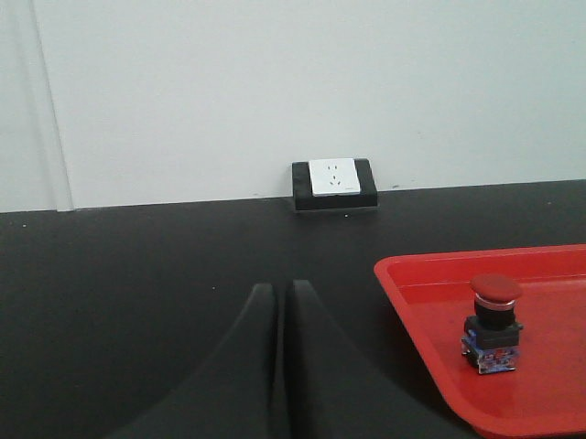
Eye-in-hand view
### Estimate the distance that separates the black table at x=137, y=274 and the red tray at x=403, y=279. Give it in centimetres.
33.4cm

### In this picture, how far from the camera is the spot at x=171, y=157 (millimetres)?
854mm

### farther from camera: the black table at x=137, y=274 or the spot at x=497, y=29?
the spot at x=497, y=29

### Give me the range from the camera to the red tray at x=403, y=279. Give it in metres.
0.514m

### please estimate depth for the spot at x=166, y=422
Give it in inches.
2.4in

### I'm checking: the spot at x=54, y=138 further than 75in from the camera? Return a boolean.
false

